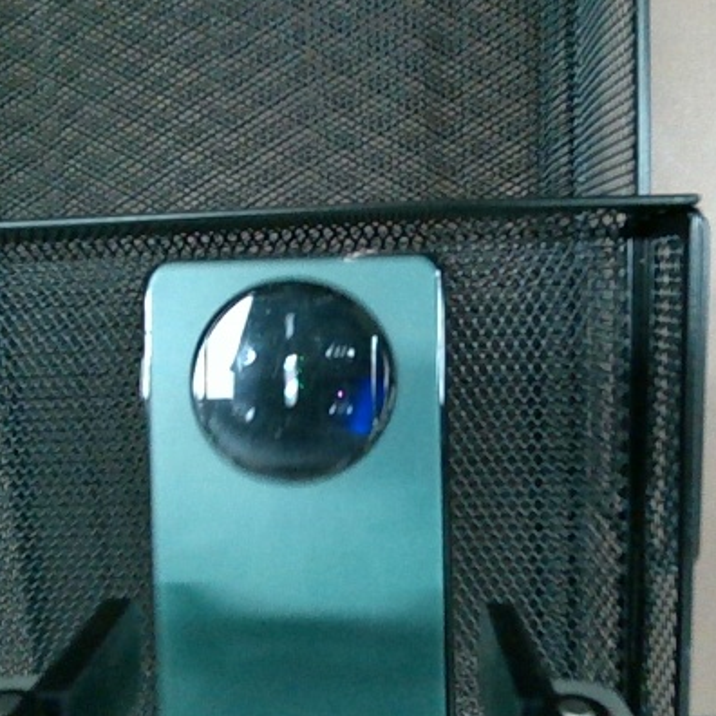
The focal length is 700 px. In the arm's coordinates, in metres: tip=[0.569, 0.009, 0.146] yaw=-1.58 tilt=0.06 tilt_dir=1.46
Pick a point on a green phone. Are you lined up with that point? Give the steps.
Green phone: pixel (293, 373)
Going straight down, the gripper lands at: (318, 613)
Gap right in the picture: about -0.004 m
Gap up in the picture: about 0.060 m
Picture right, in the arm's axes = (cos(yaw), sin(yaw)) = (cos(-1.58), sin(-1.58)) = (-0.009, -1.000)
Picture up, in the arm's axes = (-sin(yaw), cos(yaw)) = (1.000, -0.009)
Move = gap right * picture right + gap up * picture up = -0.004 * (-0.009, -1.000) + 0.060 * (1.000, -0.009) = (0.060, 0.003) m
Goal = tip + move = (0.569, 0.009) + (0.060, 0.003) = (0.629, 0.012) m
Length of the move = sqrt(0.060^2 + 0.003^2) = 0.060 m
Lined up (within 0.02 m)? 0.060 >= 0.02, so no
